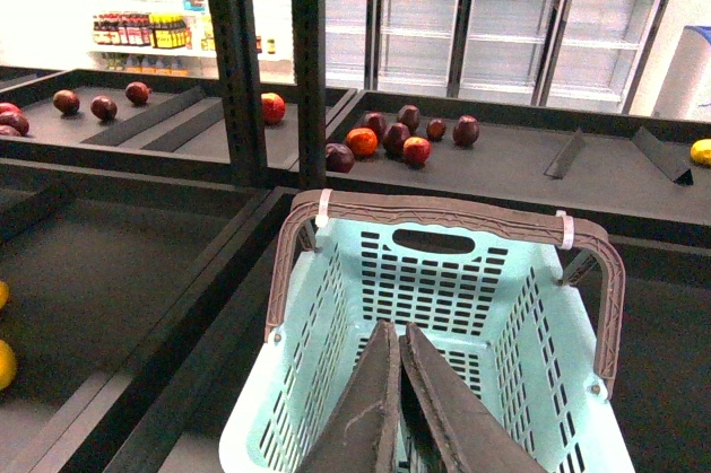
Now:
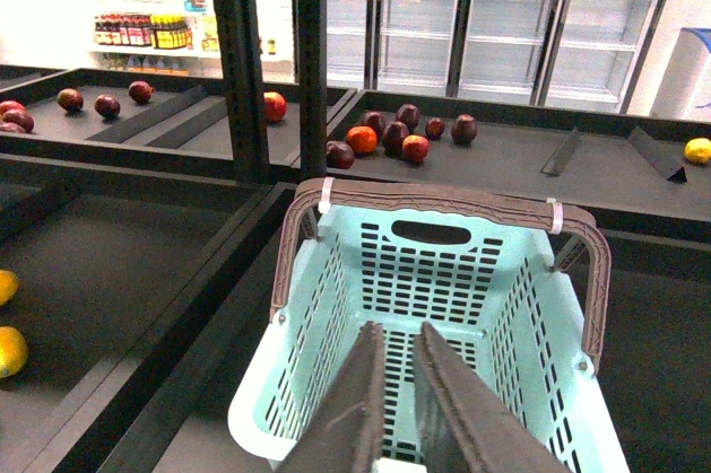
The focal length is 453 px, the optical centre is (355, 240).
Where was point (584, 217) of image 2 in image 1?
[596, 231]
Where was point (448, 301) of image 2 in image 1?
[451, 312]
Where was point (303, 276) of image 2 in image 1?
[300, 290]
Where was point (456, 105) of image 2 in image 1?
[457, 105]
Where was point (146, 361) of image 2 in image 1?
[137, 379]
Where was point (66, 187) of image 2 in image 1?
[60, 192]
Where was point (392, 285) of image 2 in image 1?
[393, 295]
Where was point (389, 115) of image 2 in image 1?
[389, 116]
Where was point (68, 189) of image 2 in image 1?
[62, 193]
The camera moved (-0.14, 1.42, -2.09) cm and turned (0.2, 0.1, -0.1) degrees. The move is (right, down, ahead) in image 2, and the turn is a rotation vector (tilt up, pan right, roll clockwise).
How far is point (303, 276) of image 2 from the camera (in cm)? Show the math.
Match in image 1: (300, 290)
Lens distortion: small
Without the rotation = (300, 290) rotated by (-0.2, -0.1, 0.1) degrees = (299, 292)
Parallax in y = 292 - 276 = 16 px
Pixels from centre = 292 - 240 = 52 px
Depth = (focal length * move down - pixels from centre * move ahead) / parallax = (453 * 1.42 - 52 * (-2.09)) / 16 = (643.26 - (-108.68)) / 16 = 751.94 / 16 = 47.0 cm
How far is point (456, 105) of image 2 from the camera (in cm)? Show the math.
Match in image 1: (457, 105)
Lens distortion: small
Without the rotation = (457, 105) rotated by (-0.2, -0.1, 0.1) degrees = (456, 107)
Parallax in y = 107 - 105 = 2 px, too small to triangulate
Depth ≈ 156.6 cm
